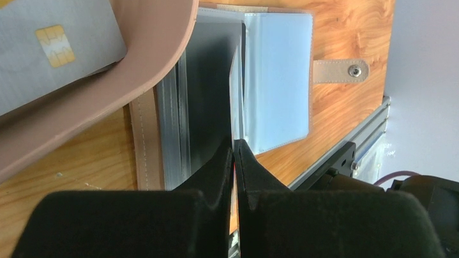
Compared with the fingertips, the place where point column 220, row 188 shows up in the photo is lower.
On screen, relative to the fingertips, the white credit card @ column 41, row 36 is higher.
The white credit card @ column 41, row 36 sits 9.9 cm from the gripper's fingertips.
